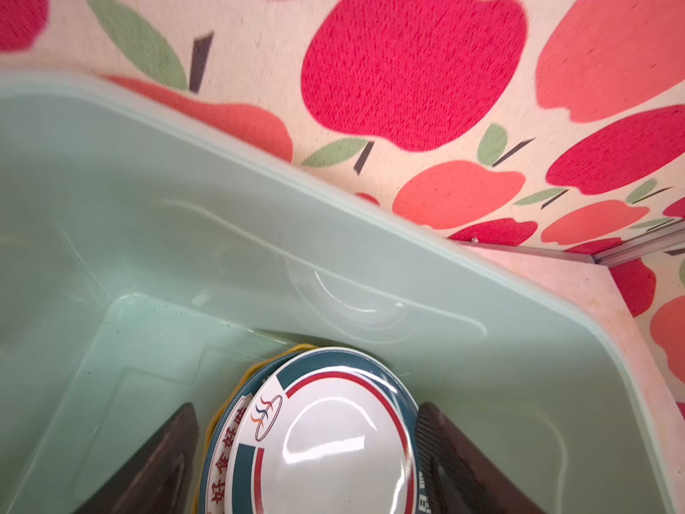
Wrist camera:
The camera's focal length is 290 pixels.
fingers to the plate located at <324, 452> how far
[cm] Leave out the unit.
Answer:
19.6
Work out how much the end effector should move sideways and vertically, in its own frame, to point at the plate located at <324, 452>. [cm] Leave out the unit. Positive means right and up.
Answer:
[1.6, -17.3]
